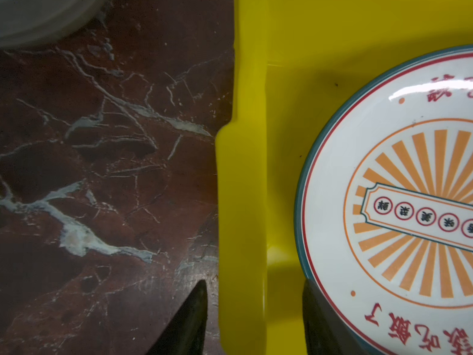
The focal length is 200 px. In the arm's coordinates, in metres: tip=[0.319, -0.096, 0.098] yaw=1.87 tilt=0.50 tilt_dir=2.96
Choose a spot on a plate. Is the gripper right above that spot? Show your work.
Plate: at (436, 196)
Going straight down, the gripper lands at: (253, 290)
Gap right in the image ≈ 0.136 m
Gap up in the image ≈ 0.034 m
Image right, in the arm's axes = (cos(yaw), sin(yaw)) = (cos(1.87), sin(1.87)) = (-0.295, 0.956)
Image up, in the arm's axes = (-sin(yaw), cos(yaw)) = (-0.956, -0.295)
Move = gap right × image right + gap up × image up = 0.136 × (-0.295, 0.956) + 0.034 × (-0.956, -0.295) = (-0.073, 0.120) m
Goal = tip + move = (0.319, -0.096) + (-0.073, 0.120) = (0.246, 0.024) m
Distance to move = √((-0.073)² + 0.120²) = 0.140 m
Lined up (within 0.02 m)? 0.140 ≥ 0.02, so no
